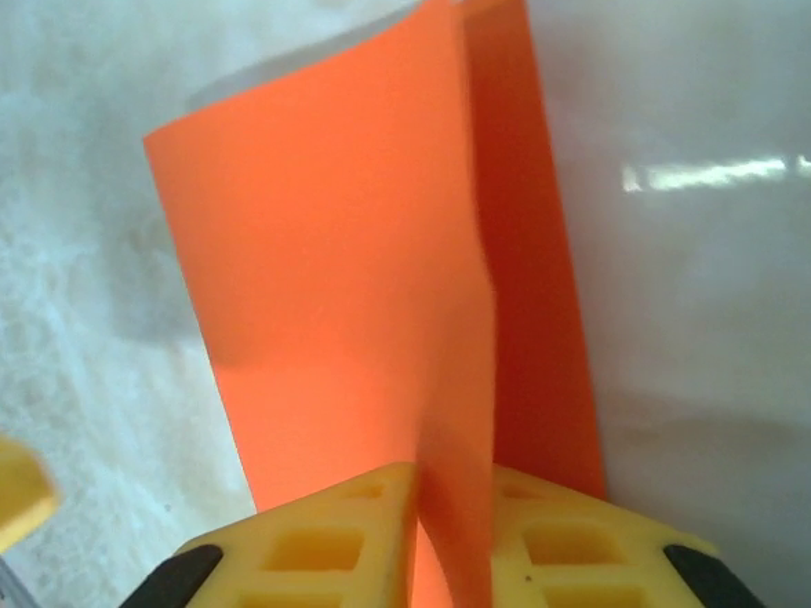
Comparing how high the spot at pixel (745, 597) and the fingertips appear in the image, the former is lower.
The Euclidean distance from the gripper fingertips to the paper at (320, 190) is 60 mm.
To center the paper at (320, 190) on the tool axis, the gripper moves 24 mm left and 43 mm up.
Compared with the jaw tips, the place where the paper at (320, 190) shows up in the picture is higher.
